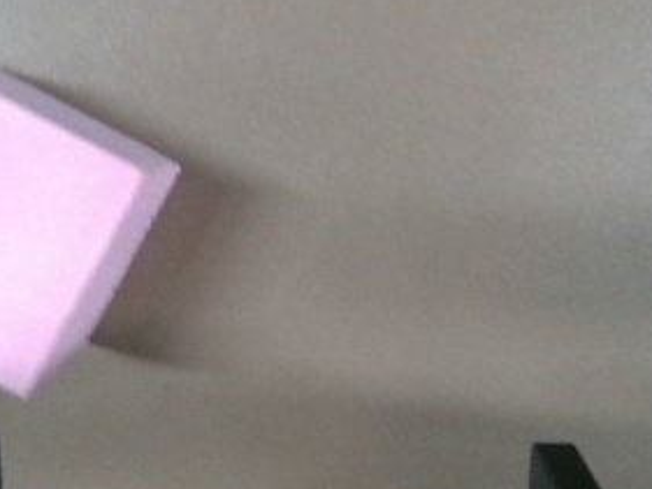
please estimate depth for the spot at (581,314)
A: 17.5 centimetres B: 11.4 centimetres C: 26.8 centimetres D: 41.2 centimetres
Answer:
C
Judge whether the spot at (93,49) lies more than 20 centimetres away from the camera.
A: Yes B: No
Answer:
A
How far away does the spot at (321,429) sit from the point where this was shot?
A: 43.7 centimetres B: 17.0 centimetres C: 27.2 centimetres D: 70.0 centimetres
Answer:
C
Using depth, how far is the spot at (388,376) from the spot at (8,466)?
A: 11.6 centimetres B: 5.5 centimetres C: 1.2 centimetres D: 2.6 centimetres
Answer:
A
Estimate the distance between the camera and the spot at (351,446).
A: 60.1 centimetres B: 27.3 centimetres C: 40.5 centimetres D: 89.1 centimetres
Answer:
B
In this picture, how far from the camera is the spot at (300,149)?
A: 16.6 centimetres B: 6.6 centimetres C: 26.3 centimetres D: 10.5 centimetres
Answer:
C
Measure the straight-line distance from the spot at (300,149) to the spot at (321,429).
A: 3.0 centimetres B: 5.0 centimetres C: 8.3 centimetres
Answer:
C
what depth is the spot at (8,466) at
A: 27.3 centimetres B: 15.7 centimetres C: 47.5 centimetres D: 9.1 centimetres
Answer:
A
